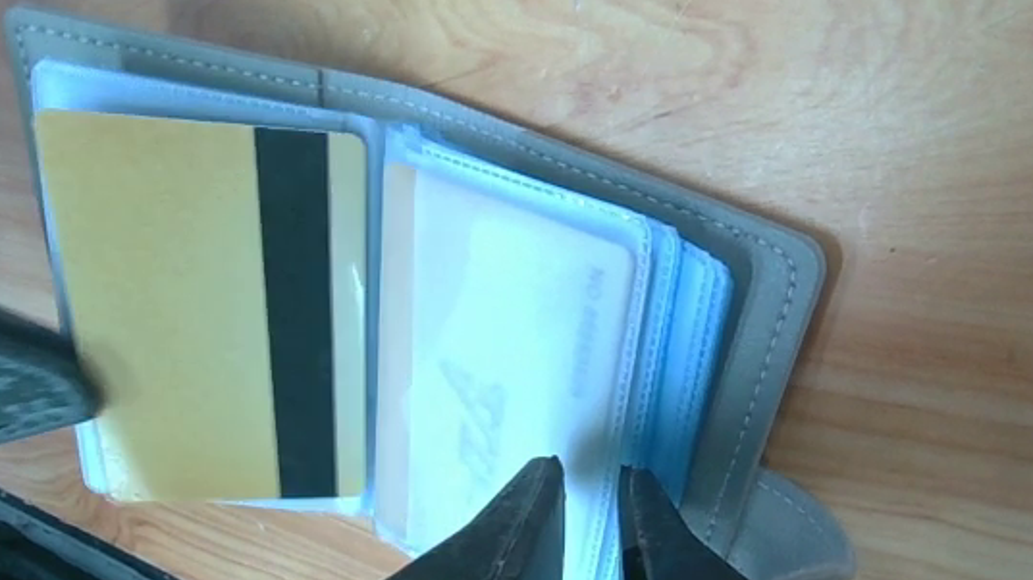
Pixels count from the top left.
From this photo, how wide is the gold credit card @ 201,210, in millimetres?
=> Probably around 55 millimetres.
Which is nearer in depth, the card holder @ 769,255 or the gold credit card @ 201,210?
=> Closer: the card holder
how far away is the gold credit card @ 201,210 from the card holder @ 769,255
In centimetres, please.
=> Straight line: 10 centimetres.
